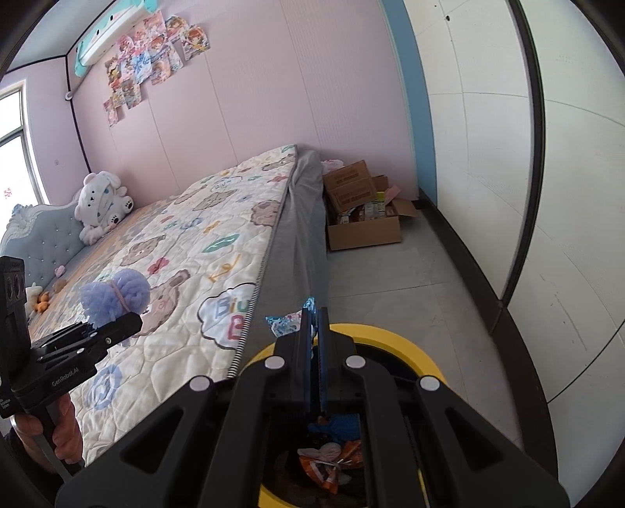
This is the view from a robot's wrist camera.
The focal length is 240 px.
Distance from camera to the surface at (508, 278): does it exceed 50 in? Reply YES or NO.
NO
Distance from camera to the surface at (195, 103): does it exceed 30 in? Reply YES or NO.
YES
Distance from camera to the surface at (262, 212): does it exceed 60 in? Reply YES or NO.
NO
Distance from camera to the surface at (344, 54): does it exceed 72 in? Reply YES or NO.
NO
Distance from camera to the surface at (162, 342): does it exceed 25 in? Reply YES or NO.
NO
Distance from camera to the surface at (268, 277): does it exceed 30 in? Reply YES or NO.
NO
